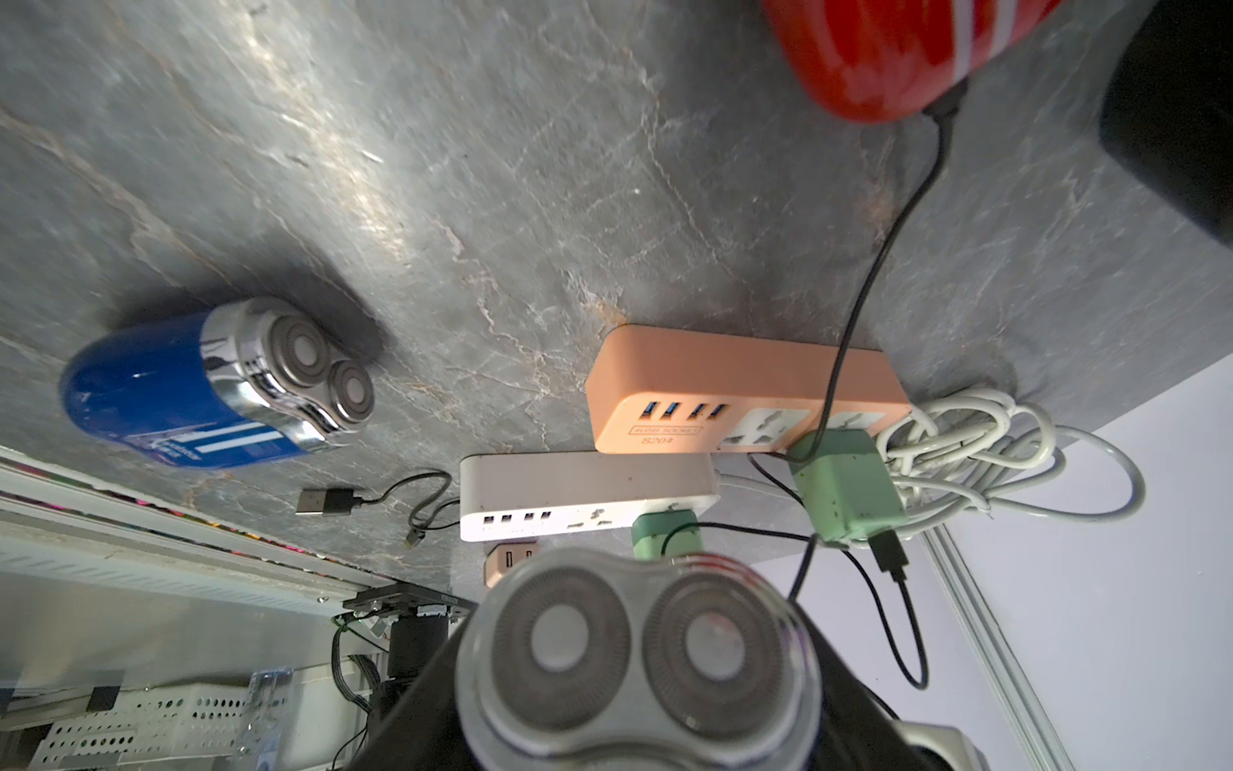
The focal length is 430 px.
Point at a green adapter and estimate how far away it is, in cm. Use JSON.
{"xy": [845, 486], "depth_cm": 20.1}
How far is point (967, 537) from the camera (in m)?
0.697
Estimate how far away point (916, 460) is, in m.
0.359
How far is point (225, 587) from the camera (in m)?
0.343
